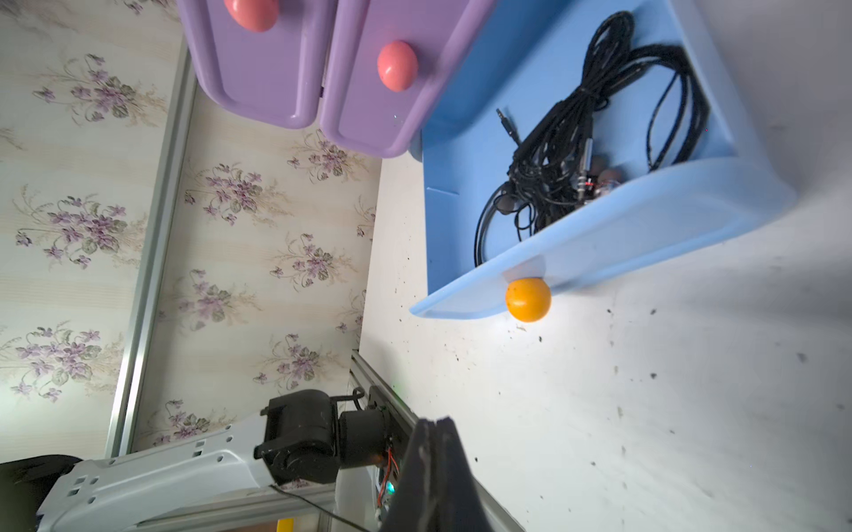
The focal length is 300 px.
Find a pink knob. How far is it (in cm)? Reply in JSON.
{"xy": [397, 58], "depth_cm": 16.7}
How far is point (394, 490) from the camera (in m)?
0.065
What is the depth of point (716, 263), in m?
0.121
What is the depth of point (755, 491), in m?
0.104
